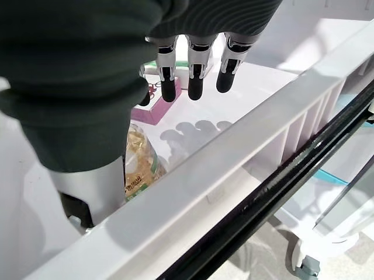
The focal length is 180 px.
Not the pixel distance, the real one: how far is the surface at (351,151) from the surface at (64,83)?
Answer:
About 31 cm
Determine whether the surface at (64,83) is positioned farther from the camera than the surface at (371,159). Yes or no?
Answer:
No
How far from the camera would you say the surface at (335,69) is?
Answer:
About 9 cm
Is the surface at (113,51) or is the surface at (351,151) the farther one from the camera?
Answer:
The surface at (351,151)
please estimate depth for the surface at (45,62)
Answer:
About 4 cm
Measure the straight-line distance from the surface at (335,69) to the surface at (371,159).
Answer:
About 20 cm
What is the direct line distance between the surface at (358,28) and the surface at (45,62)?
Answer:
About 24 cm
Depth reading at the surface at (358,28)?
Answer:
About 16 cm
